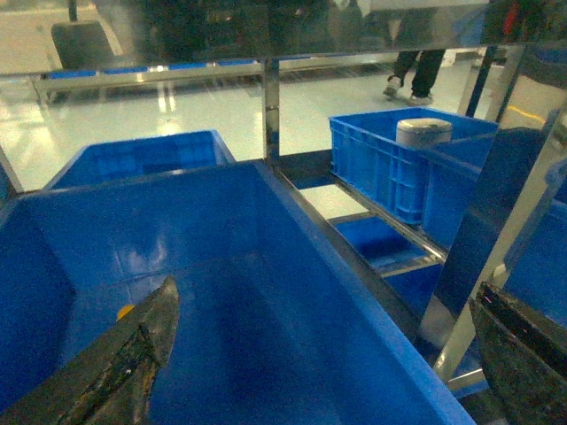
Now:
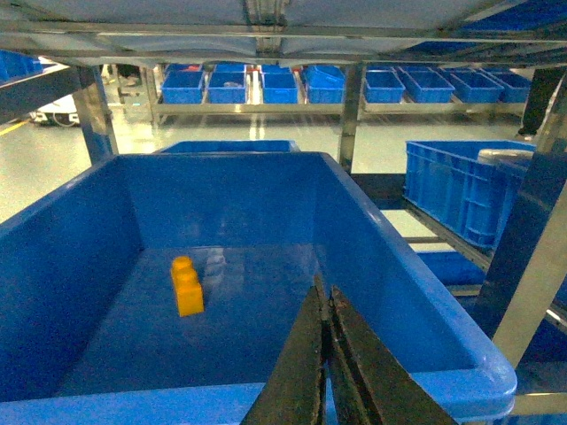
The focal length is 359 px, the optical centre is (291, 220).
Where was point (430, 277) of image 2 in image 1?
[395, 333]
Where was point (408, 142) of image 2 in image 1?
[331, 119]
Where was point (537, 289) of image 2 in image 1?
hidden
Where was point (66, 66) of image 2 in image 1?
out of view
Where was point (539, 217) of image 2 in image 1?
[479, 252]
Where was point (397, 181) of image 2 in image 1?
[324, 158]
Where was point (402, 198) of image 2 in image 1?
[331, 174]
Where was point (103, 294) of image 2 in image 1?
[43, 365]
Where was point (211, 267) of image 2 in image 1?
hidden
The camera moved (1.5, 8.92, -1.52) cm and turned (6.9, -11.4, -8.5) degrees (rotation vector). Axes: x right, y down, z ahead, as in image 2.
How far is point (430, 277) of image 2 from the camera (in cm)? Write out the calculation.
In image 1: (395, 333)
Lens distortion: small
With the camera's turn undone = (395, 333) rotated by (-6.9, 11.4, 8.5) degrees = (462, 416)
Shift in y = 416 - 277 = 139 px
Pixels from centre = 416 - 220 = 196 px
Depth = (focal length * move down - pixels from centre * move ahead) / shift = (359 * 8.92 - 196 * (-1.52)) / 139 = (3202.28 - (-297.92)) / 139 = 3500.2 / 139 = 25.2 cm
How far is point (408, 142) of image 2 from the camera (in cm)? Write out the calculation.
In image 1: (331, 119)
Lens distortion: small
With the camera's turn undone = (331, 119) rotated by (-6.9, 11.4, 8.5) degrees = (416, 173)
Shift in y = 173 - 142 = 31 px
Pixels from centre = 173 - 220 = -47 px
Depth = (focal length * move down - pixels from centre * move ahead) / shift = (359 * 8.92 - (-47) * (-1.52)) / 31 = (3202.28 - 71.44) / 31 = 3130.84 / 31 = 101.0 cm
